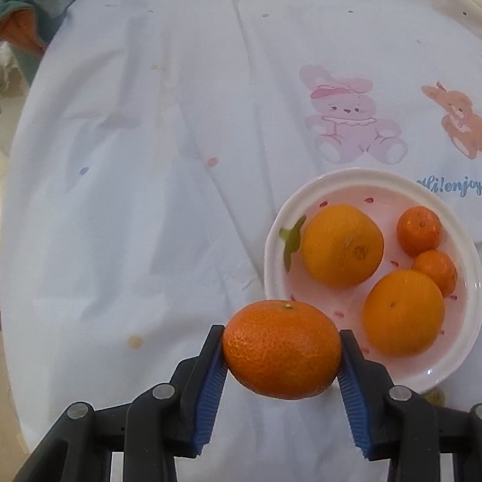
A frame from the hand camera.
In a depth image where larger numbers mean farther from the camera, which would have the smaller value, the large orange at <342, 244> or the small orange fruit at <280, 346>?
Options: the large orange | the small orange fruit
-> the small orange fruit
Which side should I shove the large orange at <342, 244> from, left or right, so it slides out of the frame across the more distant side edge?
Options: left | right
-> right
Placing a thin print of this photo face up on a lightbox and looking down, which side would the large orange at <342, 244> appear on: right or left?
Options: right | left
-> right
